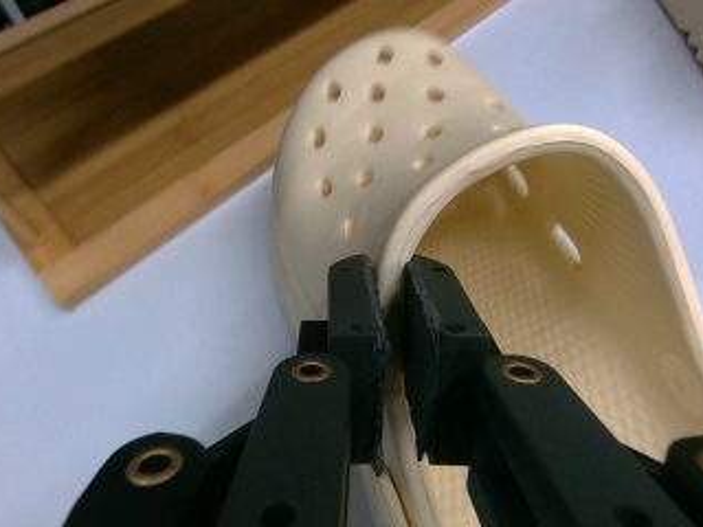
Q1. Which is further off, the point at (x=152, y=34) or the point at (x=310, y=367)? Return JSON.
A1. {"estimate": "point at (x=152, y=34)"}

Q2. What's the distance to the point at (x=686, y=110) from the camera position (cm)? Return JSON.
A2. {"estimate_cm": 25.4}

Q3. How far into the scene is the point at (x=611, y=135), counting from the camera (cm)? Return JSON.
A3. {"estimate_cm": 24.8}

Q4. need distance the point at (x=152, y=34) to the point at (x=42, y=240)
In cm, please. Return JSON.
A4. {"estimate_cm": 16.9}

Q5. Depth estimate for the point at (x=381, y=211), please. In cm, please. Return JSON.
A5. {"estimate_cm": 15.3}

Q6. In terms of distance from the camera, does the point at (x=220, y=82) exceed the point at (x=42, y=240)? Return JSON.
A6. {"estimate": true}

